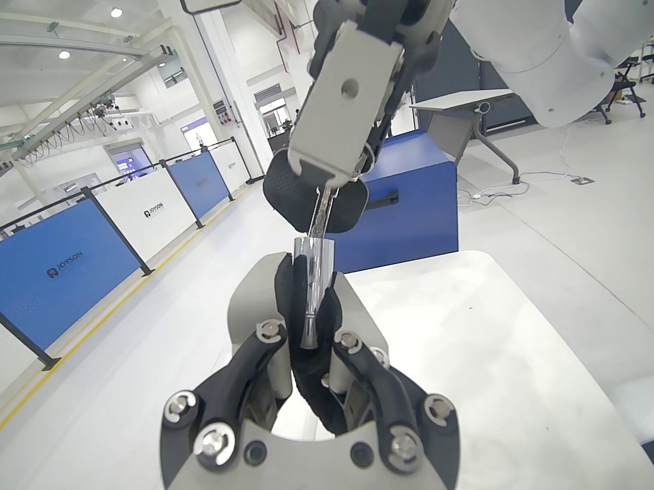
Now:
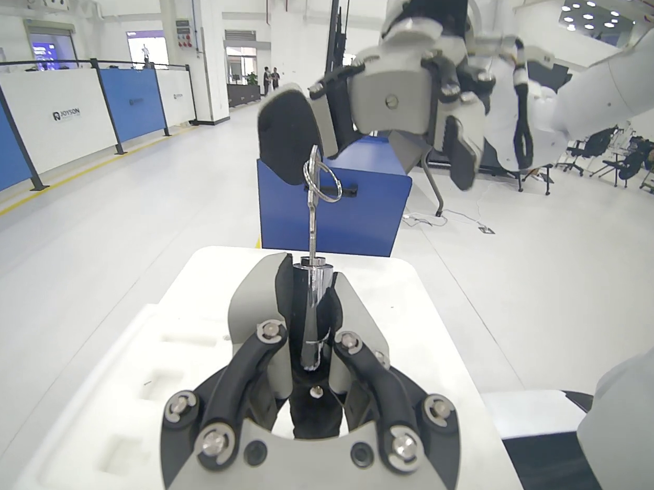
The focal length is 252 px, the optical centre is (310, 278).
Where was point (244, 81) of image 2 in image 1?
[281, 130]
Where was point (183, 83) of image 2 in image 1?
[233, 153]
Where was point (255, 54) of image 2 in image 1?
[284, 103]
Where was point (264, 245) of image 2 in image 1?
hidden
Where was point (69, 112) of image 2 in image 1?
[156, 207]
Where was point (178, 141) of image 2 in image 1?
[242, 202]
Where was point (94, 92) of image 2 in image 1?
[169, 186]
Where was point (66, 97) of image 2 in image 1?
[150, 197]
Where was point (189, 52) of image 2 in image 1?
[231, 125]
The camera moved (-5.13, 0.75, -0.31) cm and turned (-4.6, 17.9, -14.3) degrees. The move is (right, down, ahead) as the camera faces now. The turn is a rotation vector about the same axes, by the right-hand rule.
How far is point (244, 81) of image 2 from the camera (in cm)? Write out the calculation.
Match in image 1: (281, 130)
Lens distortion: too large to triangulate
Depth: about 583.9 cm
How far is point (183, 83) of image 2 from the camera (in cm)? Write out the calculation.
Match in image 1: (233, 153)
Lens distortion: too large to triangulate
Depth: about 458.0 cm
